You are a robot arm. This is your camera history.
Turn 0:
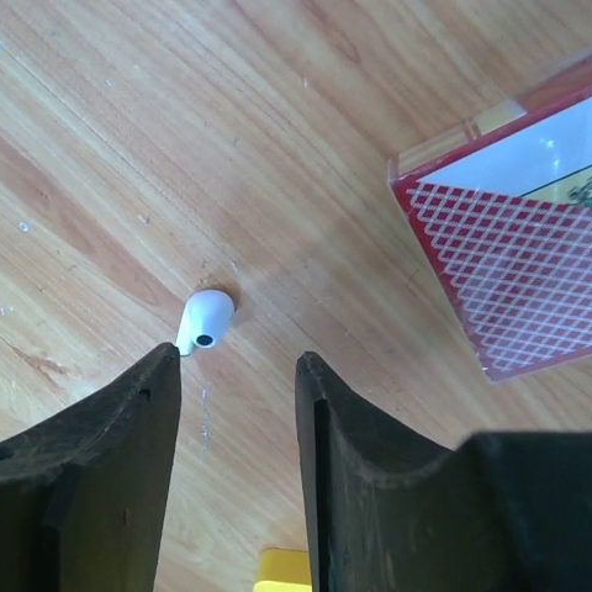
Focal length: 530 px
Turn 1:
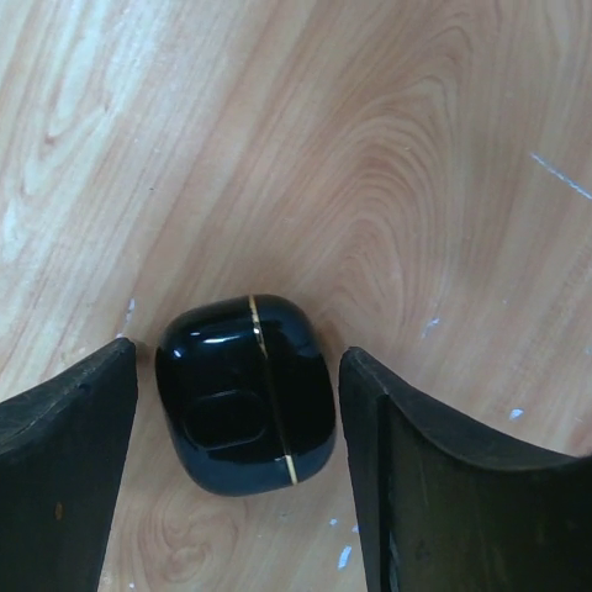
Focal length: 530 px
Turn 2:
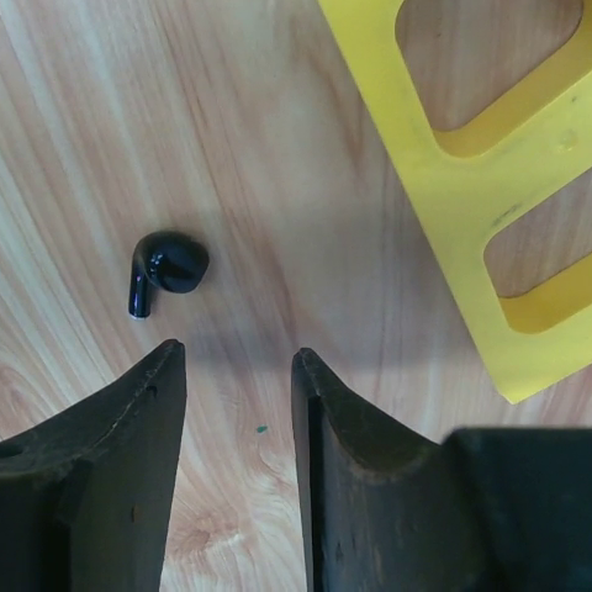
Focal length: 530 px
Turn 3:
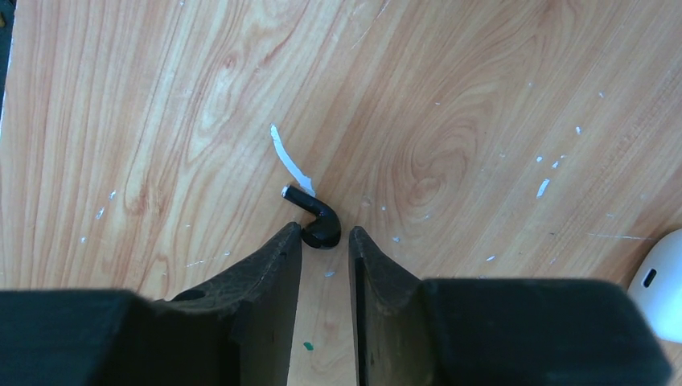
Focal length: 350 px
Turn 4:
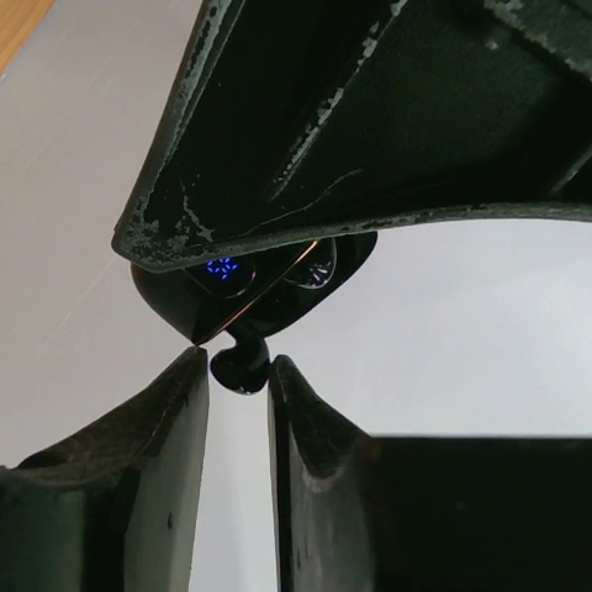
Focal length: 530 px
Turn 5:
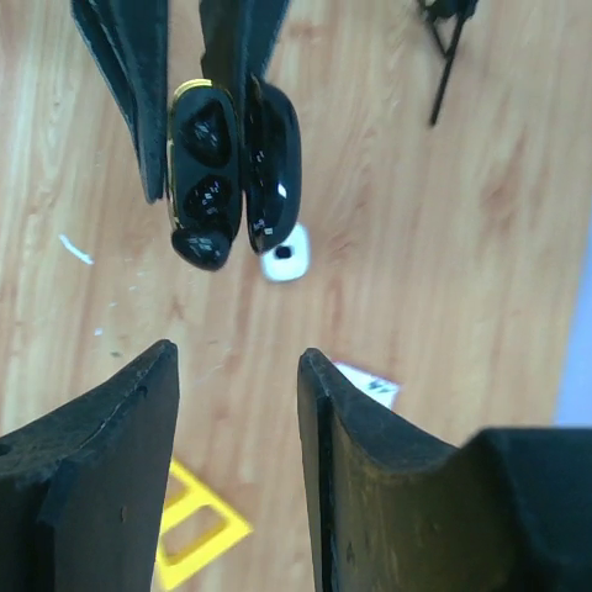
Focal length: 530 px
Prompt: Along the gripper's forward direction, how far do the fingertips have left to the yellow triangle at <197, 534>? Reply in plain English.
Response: Counting only the direction the gripper points, the yellow triangle at <197, 534> is ahead of the jaw tips by 63mm.

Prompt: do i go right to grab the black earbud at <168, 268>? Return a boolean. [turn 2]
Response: false

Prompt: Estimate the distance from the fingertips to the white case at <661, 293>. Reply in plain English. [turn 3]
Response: Distance from the fingertips to the white case at <661, 293>: 144mm.

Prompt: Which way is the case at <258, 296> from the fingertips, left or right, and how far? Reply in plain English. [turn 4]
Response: Measured left/right from the fingertips, the case at <258, 296> sits 6mm to the right.

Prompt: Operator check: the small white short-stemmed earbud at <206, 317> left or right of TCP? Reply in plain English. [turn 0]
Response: The small white short-stemmed earbud at <206, 317> is positioned to the gripper's left.

